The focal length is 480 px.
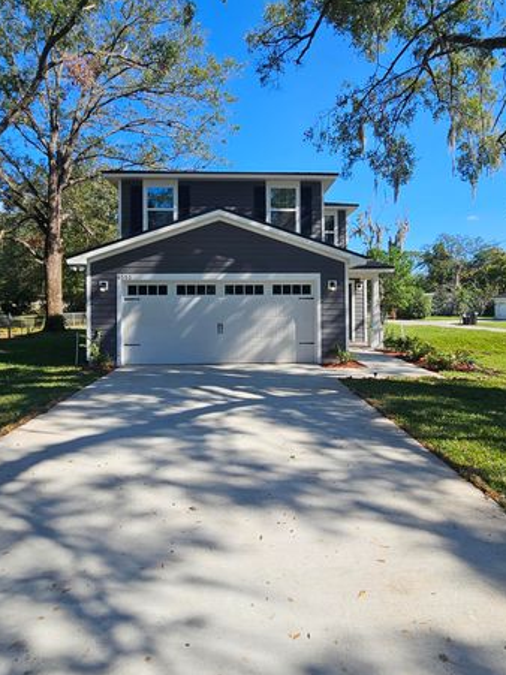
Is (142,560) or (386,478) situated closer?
(142,560)

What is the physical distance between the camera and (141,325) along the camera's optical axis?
12.3m

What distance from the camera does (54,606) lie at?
8.87 ft

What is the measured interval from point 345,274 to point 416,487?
29.3 feet

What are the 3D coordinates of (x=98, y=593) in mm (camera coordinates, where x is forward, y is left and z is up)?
(2819, 874, -1432)

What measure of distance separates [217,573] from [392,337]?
15037mm

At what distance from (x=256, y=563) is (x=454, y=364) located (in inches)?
399

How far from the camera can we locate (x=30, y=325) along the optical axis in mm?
28567

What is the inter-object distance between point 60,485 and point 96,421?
2226 millimetres

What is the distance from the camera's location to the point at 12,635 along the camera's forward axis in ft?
8.22

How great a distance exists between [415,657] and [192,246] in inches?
431

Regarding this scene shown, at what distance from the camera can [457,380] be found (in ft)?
32.5

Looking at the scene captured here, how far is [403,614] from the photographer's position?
2.66 meters

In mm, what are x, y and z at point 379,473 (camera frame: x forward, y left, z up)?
(4603, -1180, -1258)

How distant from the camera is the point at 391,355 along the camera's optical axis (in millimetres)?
14369

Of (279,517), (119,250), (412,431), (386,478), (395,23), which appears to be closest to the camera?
(279,517)

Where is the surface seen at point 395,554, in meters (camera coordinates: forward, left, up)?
(3.24, -0.93, -1.40)

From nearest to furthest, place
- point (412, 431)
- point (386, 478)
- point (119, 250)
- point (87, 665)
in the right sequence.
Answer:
point (87, 665) < point (386, 478) < point (412, 431) < point (119, 250)

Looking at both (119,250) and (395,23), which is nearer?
(395,23)

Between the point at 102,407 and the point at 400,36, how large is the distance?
10.1 meters

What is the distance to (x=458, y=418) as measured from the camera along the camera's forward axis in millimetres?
6573

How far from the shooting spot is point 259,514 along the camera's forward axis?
12.5 ft

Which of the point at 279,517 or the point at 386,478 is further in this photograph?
the point at 386,478
